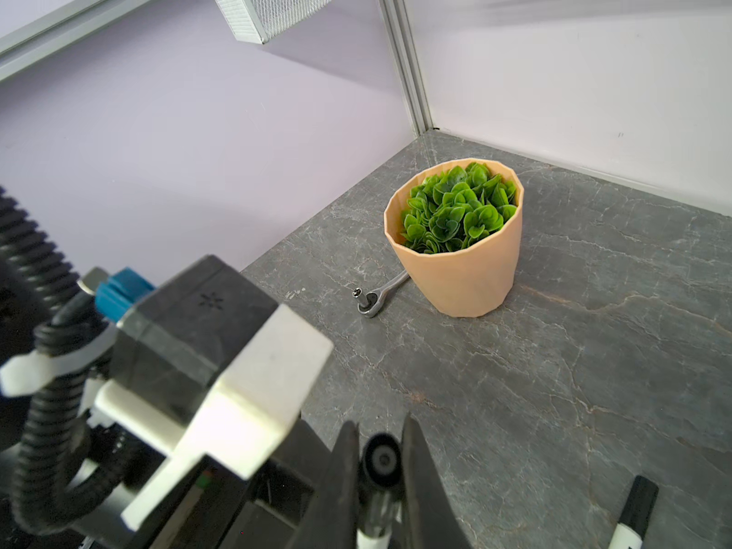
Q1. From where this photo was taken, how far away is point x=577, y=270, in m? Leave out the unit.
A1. 0.336

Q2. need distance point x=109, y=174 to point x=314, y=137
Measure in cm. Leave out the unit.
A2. 33.3

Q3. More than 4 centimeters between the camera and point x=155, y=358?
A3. yes

